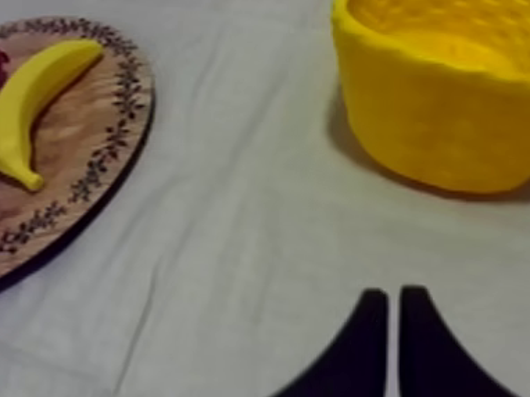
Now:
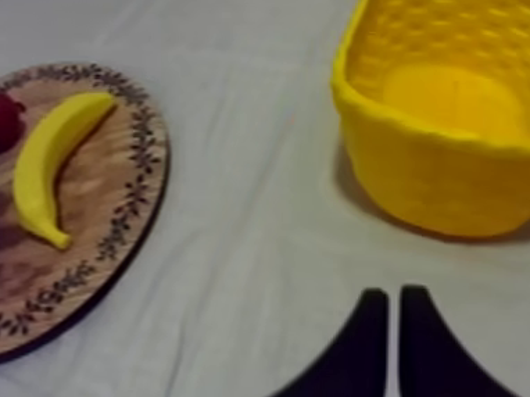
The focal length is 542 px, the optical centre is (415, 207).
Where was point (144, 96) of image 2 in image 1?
[133, 47]
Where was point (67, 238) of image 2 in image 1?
[39, 178]
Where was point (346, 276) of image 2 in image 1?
[335, 229]
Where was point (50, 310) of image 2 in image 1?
[13, 251]
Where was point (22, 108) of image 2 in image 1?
[6, 59]
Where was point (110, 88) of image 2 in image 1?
[98, 39]
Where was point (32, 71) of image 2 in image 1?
[19, 24]
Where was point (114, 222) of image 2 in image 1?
[90, 165]
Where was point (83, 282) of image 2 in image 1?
[52, 223]
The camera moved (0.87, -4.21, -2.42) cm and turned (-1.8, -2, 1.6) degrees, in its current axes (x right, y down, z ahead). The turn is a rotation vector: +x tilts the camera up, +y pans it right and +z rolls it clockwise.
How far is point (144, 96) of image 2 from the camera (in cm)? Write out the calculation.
In image 1: (133, 47)
Lens distortion: too large to triangulate
Estimated depth ~ 41.2 cm
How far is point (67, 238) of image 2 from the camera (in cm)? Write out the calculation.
In image 1: (39, 178)
Lens distortion: too large to triangulate
Estimated depth ~ 31.5 cm
